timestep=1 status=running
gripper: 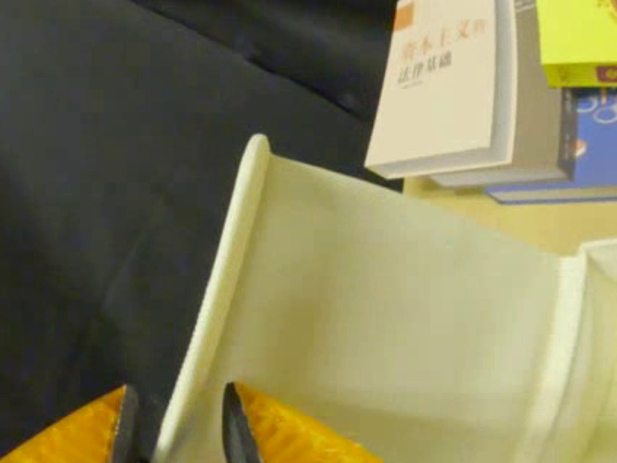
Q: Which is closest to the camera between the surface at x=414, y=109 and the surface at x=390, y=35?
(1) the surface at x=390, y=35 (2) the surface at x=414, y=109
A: (2) the surface at x=414, y=109
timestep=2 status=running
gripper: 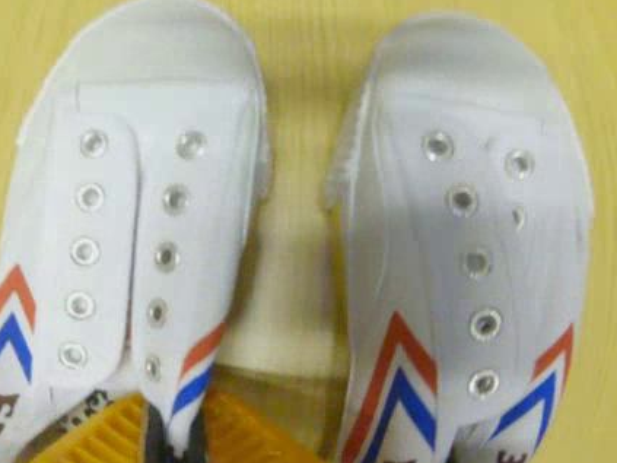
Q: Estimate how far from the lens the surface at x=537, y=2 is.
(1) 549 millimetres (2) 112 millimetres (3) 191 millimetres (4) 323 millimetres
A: (3) 191 millimetres
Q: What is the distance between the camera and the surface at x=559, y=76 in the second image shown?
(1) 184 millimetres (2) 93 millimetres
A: (1) 184 millimetres
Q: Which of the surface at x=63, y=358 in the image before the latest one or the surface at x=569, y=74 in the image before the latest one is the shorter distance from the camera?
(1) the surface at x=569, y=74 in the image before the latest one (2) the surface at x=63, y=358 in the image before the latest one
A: (1) the surface at x=569, y=74 in the image before the latest one
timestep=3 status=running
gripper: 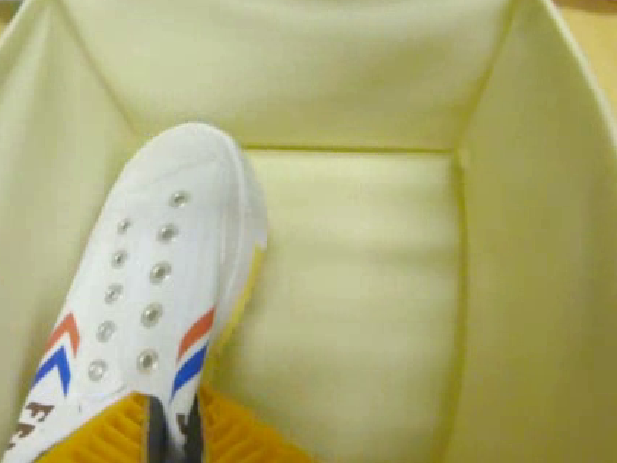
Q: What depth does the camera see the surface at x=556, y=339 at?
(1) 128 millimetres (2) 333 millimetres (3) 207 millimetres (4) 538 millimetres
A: (1) 128 millimetres
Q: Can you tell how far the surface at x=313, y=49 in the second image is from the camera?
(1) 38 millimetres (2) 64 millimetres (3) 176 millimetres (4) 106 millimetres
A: (3) 176 millimetres
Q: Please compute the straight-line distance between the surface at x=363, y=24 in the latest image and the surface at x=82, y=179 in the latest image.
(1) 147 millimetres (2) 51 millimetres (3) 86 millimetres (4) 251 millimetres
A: (1) 147 millimetres
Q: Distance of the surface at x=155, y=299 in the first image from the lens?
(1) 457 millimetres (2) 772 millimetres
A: (2) 772 millimetres
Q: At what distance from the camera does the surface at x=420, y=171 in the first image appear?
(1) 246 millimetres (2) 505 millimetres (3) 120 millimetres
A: (2) 505 millimetres
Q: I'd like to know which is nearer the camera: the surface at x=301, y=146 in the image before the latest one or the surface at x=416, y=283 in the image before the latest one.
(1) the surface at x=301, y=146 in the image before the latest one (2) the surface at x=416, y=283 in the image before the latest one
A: (2) the surface at x=416, y=283 in the image before the latest one
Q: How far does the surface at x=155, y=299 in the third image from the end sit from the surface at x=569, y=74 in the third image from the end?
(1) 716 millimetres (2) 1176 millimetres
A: (1) 716 millimetres
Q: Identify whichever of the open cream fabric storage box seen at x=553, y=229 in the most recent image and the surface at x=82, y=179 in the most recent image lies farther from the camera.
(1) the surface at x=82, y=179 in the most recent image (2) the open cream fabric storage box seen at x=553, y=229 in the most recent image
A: (1) the surface at x=82, y=179 in the most recent image
